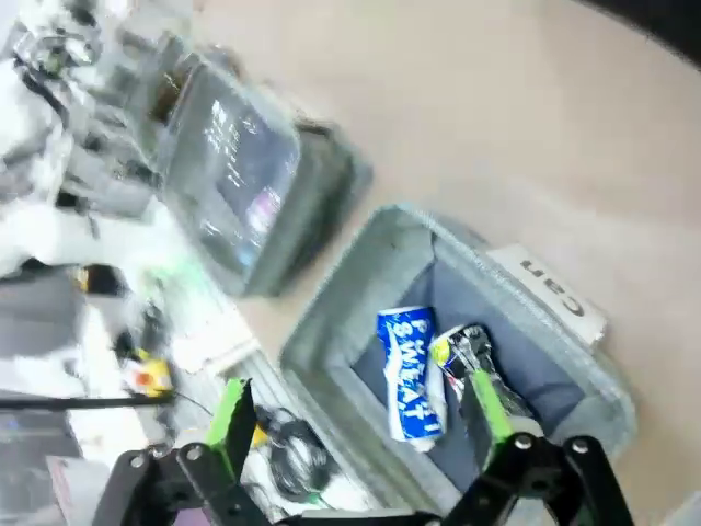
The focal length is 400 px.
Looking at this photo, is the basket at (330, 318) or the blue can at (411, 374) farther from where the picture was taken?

The basket.

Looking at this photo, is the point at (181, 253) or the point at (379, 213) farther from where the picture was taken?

The point at (181, 253).

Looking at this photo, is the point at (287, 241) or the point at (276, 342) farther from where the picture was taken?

The point at (276, 342).

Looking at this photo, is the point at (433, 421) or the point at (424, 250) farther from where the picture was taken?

The point at (424, 250).

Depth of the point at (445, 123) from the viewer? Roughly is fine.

Roughly 0.40 m.

